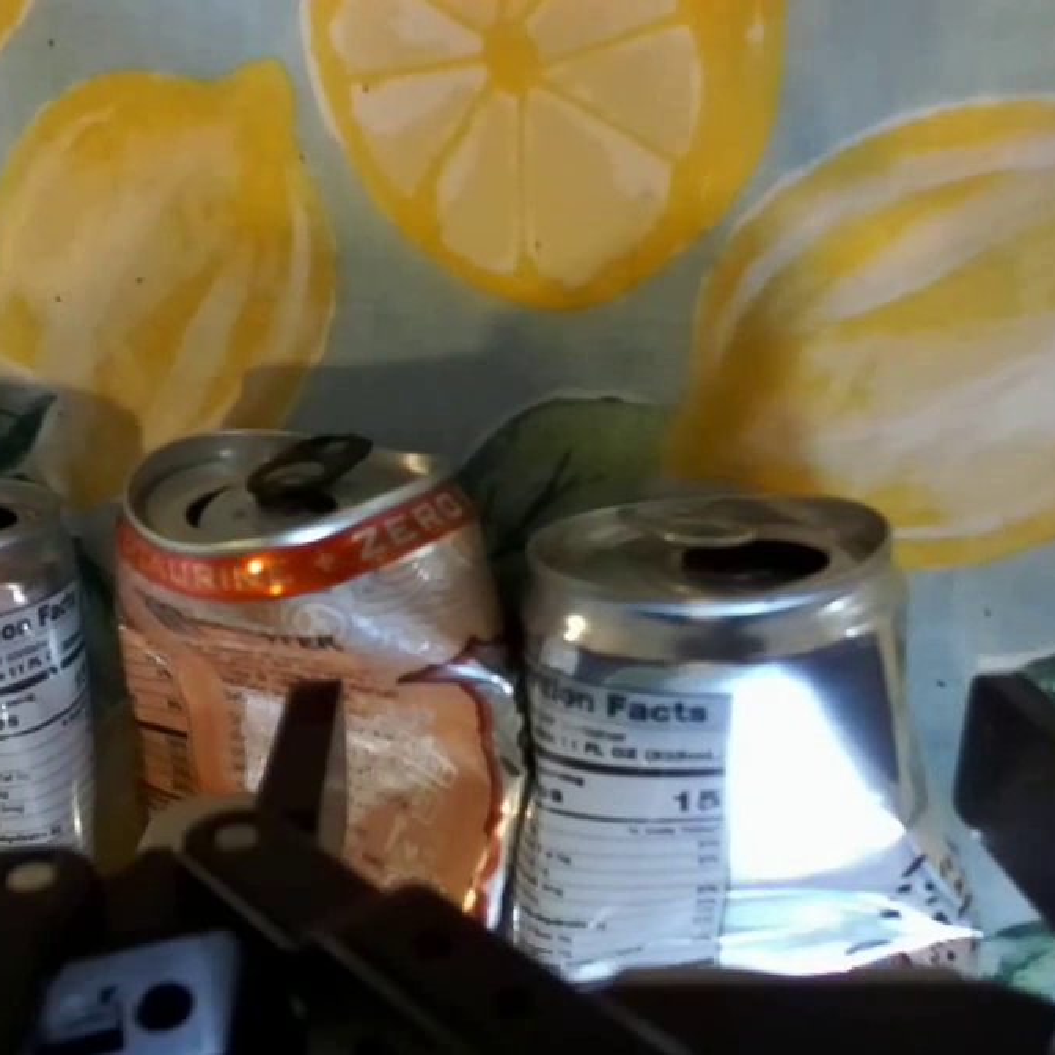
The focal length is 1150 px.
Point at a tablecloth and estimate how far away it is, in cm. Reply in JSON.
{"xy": [516, 159], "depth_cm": 19.3}
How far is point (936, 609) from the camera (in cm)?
19.9
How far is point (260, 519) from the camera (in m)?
0.171
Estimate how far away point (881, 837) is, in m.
0.172
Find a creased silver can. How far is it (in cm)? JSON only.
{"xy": [738, 741], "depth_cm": 16.0}
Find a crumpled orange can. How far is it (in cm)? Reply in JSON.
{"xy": [392, 676], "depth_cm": 17.8}
